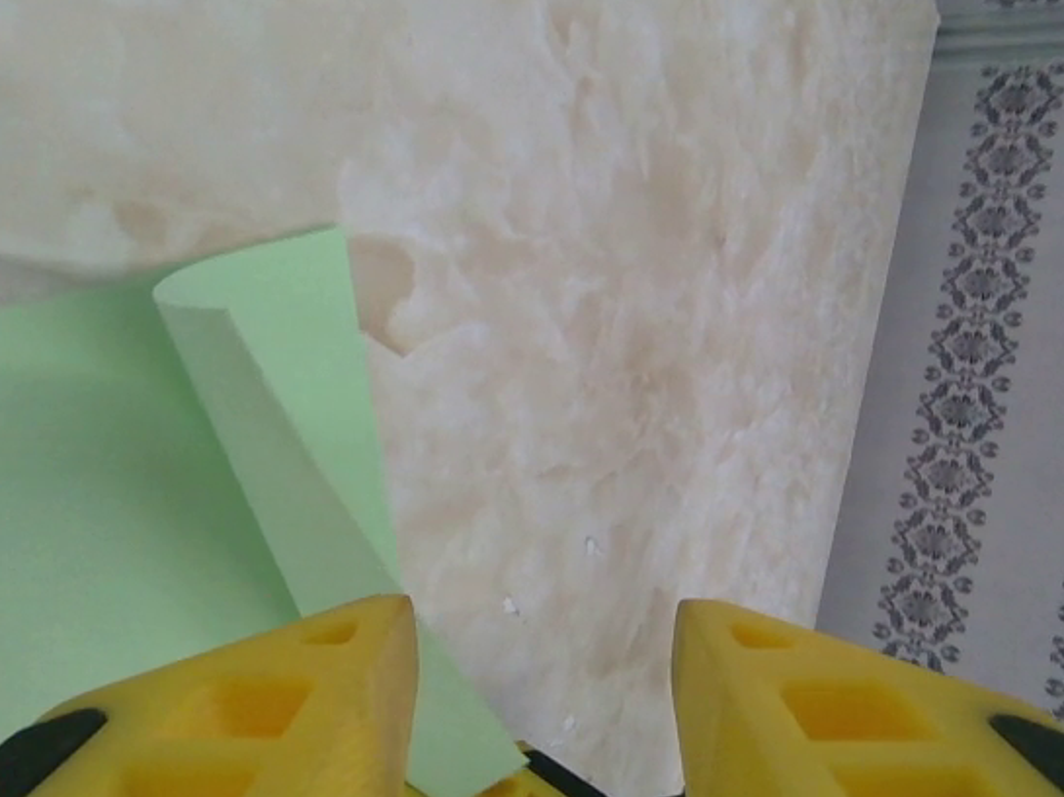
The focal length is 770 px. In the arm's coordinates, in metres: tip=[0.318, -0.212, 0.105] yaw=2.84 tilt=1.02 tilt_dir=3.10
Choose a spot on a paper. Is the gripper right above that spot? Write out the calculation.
Paper: pixel (84, 504)
Spot straight below the gripper: (130, 473)
Offset right in the picture: about -0.008 m
Offset up in the picture: about -0.004 m
Picture right, in the arm's axes = (cos(yaw), sin(yaw)) = (cos(2.84), sin(2.84)) = (-0.955, 0.297)
Picture up, in the arm's axes = (-sin(yaw), cos(yaw)) = (-0.297, -0.955)
Move = offset right * picture right + offset up * picture up = -0.008 * (-0.955, 0.297) + (-0.004) * (-0.297, -0.955) = (0.009, 0.001) m
New position = tip + move = (0.318, -0.212) + (0.009, 0.001) = (0.327, -0.211) m
Distance to move = sqrt(0.009^2 + 0.001^2) = 0.009 m
Lined up (within 0.02 m)? 0.009 < 0.02, so yes
